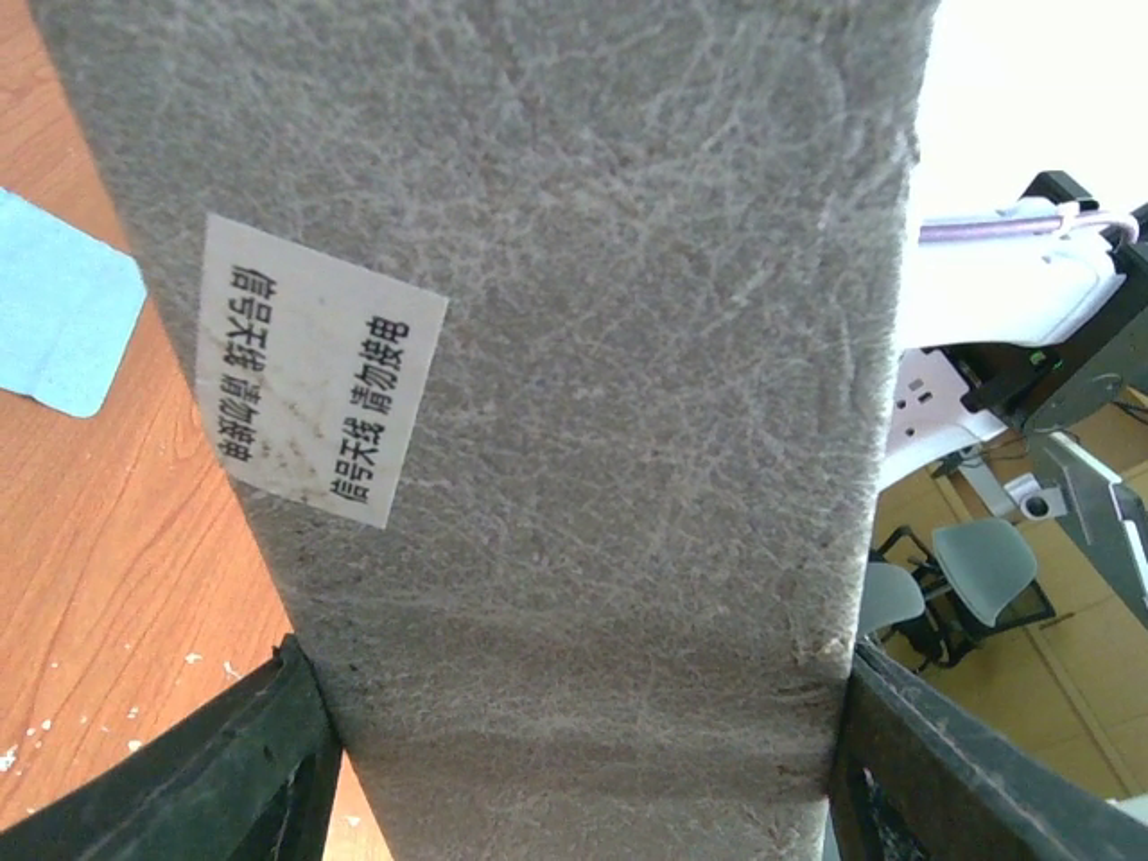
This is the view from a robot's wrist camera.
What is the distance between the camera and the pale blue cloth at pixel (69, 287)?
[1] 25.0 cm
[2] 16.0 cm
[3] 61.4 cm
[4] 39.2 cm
4
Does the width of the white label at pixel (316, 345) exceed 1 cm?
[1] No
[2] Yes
2
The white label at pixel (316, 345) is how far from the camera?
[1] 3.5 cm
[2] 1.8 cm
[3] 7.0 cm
3
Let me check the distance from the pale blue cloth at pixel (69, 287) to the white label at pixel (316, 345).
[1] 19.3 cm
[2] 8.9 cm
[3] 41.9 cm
3
